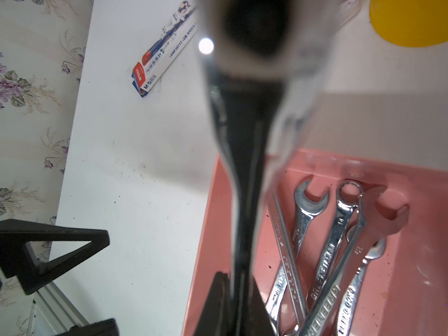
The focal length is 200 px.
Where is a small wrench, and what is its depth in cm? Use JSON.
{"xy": [346, 208], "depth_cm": 19.0}
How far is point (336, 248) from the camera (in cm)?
19.1
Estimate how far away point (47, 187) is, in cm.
52.0
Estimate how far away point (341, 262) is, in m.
0.188
